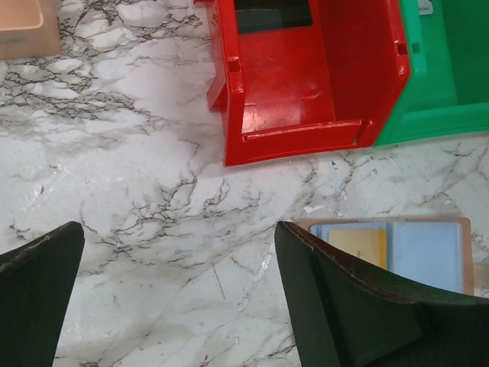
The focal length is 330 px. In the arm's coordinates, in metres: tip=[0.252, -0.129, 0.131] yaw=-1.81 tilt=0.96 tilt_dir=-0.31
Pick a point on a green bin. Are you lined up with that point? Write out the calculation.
Green bin: at (475, 30)
Going straight down, the gripper lands at: (169, 223)
Error right in the image ≈ 0.254 m
Error up in the image ≈ 0.161 m
Image right, in the arm's axes = (cos(yaw), sin(yaw)) = (cos(-1.81), sin(-1.81)) = (-0.237, -0.972)
Image up, in the arm's axes = (-sin(yaw), cos(yaw)) = (0.972, -0.237)
Move = error right × image right + error up × image up = 0.254 × (-0.237, -0.972) + 0.161 × (0.972, -0.237) = (0.096, -0.285) m
Goal = tip + move = (0.252, -0.129) + (0.096, -0.285) = (0.348, -0.414) m
Distance to move = √(0.096² + (-0.285)²) = 0.301 m
Lined up (within 0.02 m)? 0.301 ≥ 0.02, so no
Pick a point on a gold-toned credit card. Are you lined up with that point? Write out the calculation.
Gold-toned credit card: at (361, 242)
Going straight down, the gripper lands at: (169, 223)
Error right in the image ≈ 0.157 m
Error up in the image ≈ -0.016 m
Image right, in the arm's axes = (cos(yaw), sin(yaw)) = (cos(-1.81), sin(-1.81)) = (-0.237, -0.972)
Image up, in the arm's axes = (-sin(yaw), cos(yaw)) = (0.972, -0.237)
Move = error right × image right + error up × image up = 0.157 × (-0.237, -0.972) + (-0.016) × (0.972, -0.237) = (-0.053, -0.149) m
Goal = tip + move = (0.252, -0.129) + (-0.053, -0.149) = (0.199, -0.278) m
Distance to move = √((-0.053)² + (-0.149)²) = 0.158 m
Lined up (within 0.02 m)? 0.158 ≥ 0.02, so no
